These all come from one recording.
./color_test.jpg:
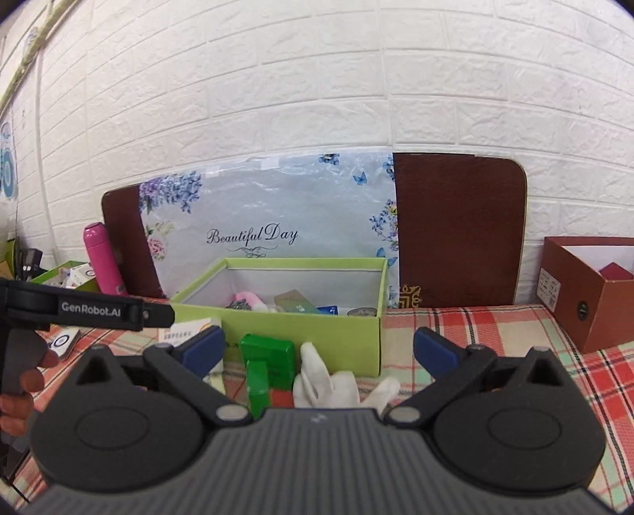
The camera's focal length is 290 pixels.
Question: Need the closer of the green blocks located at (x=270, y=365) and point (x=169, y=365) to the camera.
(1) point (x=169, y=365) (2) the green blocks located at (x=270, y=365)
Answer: 1

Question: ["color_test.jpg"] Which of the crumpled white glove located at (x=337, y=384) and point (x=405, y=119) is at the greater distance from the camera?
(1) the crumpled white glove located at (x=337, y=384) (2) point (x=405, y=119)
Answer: 2

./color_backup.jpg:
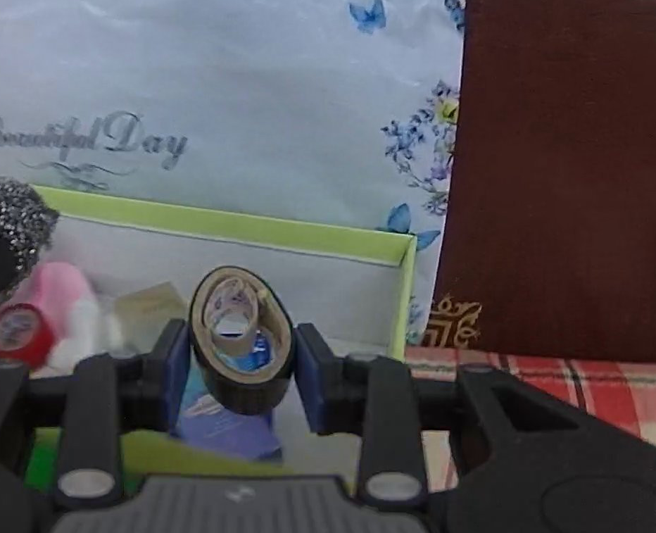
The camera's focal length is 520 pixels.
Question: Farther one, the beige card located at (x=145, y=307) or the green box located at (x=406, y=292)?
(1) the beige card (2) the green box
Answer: 1

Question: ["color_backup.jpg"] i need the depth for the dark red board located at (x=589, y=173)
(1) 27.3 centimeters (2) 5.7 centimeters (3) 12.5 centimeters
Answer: 1

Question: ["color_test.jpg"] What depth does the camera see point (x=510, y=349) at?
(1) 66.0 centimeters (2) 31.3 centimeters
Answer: 2

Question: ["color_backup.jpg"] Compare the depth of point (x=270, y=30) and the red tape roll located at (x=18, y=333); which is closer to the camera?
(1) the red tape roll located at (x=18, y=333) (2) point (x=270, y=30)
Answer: 2

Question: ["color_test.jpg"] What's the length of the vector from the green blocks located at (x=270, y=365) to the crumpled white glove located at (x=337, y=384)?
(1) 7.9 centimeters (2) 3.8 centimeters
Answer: 1

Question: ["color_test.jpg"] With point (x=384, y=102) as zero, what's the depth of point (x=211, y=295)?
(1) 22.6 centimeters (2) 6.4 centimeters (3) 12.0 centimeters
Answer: 2

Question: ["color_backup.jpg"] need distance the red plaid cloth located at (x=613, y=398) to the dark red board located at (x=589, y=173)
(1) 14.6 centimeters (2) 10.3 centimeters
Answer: 1

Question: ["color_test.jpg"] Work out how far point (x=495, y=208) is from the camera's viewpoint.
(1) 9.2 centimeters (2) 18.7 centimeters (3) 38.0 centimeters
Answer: 3

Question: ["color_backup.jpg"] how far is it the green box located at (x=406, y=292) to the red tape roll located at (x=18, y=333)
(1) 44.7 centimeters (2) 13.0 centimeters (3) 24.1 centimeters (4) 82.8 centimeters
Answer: 3

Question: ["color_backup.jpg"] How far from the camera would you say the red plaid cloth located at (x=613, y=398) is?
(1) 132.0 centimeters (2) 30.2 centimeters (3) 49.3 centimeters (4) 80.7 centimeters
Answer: 2

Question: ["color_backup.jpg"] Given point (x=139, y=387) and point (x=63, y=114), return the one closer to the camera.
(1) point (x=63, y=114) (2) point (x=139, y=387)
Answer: 2

